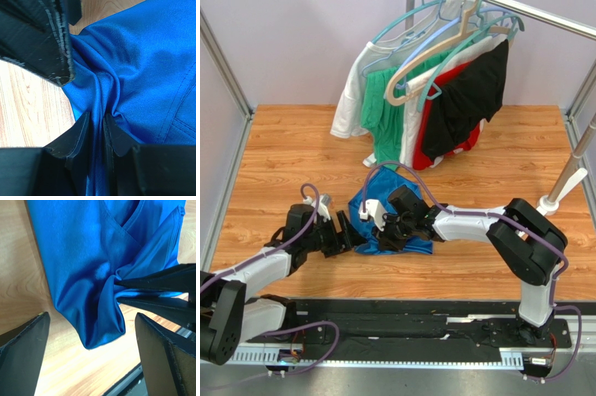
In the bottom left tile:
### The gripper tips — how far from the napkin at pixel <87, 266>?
4.5 cm

